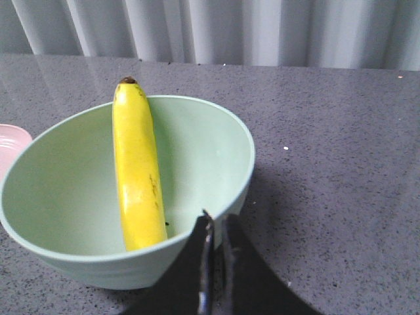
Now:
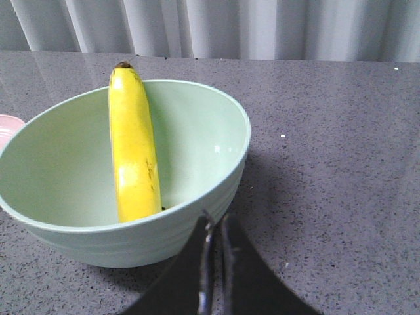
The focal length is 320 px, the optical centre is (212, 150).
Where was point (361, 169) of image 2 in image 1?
[363, 184]
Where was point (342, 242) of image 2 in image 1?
[345, 261]
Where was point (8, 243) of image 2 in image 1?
[13, 259]
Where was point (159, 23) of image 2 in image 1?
[162, 28]
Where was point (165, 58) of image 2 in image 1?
[168, 63]
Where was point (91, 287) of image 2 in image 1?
[95, 306]
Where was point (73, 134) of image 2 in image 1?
[77, 149]
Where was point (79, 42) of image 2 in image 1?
[81, 44]
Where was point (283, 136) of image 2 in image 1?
[286, 148]
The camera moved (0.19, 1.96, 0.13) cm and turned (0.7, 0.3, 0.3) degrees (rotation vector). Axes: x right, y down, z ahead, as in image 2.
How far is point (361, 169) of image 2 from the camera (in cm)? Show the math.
In image 1: (363, 184)
Lens distortion: small
Without the rotation = (363, 184) rotated by (-0.7, -0.3, -0.3) degrees = (361, 187)
Shift in y = 187 − 169 = 18 px
Pixels from centre = 187 − 150 = 37 px
Depth = (focal length × move down − pixels from centre × move ahead) ÷ shift = (320 × 1.96 − 37 × 0.13) ÷ 18 = (627.2 − 4.81) ÷ 18 = 622.39 ÷ 18 = 34.6 cm
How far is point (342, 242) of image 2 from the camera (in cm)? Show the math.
In image 1: (345, 261)
Lens distortion: small
Without the rotation = (345, 261) rotated by (-0.7, -0.3, -0.3) degrees = (344, 264)
Shift in y = 264 − 242 = 22 px
Pixels from centre = 264 − 150 = 114 px
Depth = (focal length × move down − pixels from centre × move ahead) ÷ shift = (320 × 1.96 − 114 × 0.13) ÷ 22 = (627.2 − 14.82) ÷ 22 = 612.38 ÷ 22 = 27.8 cm
